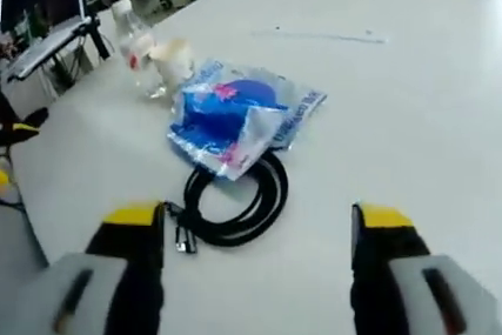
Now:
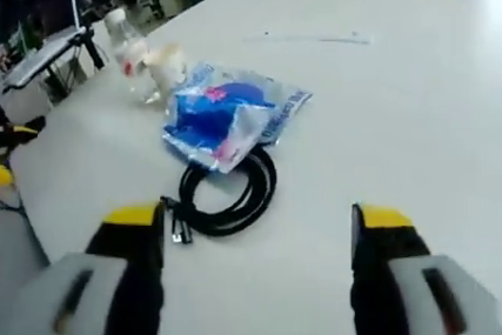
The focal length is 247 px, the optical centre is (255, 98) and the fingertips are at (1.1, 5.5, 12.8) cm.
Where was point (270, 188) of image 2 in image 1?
[281, 197]
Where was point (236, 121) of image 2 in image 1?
[247, 125]
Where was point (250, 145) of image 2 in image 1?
[261, 150]
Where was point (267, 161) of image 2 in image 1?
[278, 167]
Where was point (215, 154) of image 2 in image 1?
[223, 158]
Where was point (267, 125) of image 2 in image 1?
[279, 128]
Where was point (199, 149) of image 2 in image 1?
[206, 152]
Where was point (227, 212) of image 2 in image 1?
[235, 221]
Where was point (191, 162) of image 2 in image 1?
[197, 165]
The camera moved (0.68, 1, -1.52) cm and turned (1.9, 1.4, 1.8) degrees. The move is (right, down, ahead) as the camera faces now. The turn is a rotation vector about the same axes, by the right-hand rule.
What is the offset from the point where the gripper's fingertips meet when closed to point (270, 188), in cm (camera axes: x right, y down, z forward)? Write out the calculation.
Match in image 1: (281, 197)
Lens distortion: small
With the camera's turn undone = (281, 197) rotated by (-1.9, -1.4, -1.8) degrees = (278, 206)
Disparity in y = 206 - 188 = 18 px
Pixels from centre = 206 - 98 = 108 px
Depth = (focal length × move down - pixels from centre × move ahead) / disparity = (247 × 1 - 108 × (-1.52)) / 18 = (247 - (-164.16)) / 18 = 411.16 / 18 = 22.8 cm
Right of the camera ≈ 1.5 cm
Down from the camera ≈ 8.8 cm
From the fingertips = (right, down, depth) - fingertips = (1.5, 8.8, 22.8) - (1.1, 5.5, 12.8) = (0.4, 3.3, 10.0) cm
Between the fingers? no
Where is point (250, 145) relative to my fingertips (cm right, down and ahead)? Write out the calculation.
Match in image 1: (261, 150)
Lens distortion: too large to triangulate
Estimated depth ≈ 25.8 cm
Right of the camera = (x - centre x) × depth / focal length = (250 - 255) × 25.8 / 247 = -0.5 cm
Down from the camera = (y - centre y) × depth / focal length = (145 - 98) × 25.8 / 247 = 4.9 cm
From the fingertips = (right, down, depth) - fingertips = (-0.5, 4.9, 25.8) - (1.1, 5.5, 12.8) = (-1.6, -0.6, 13.0) cm
Between the fingers? no
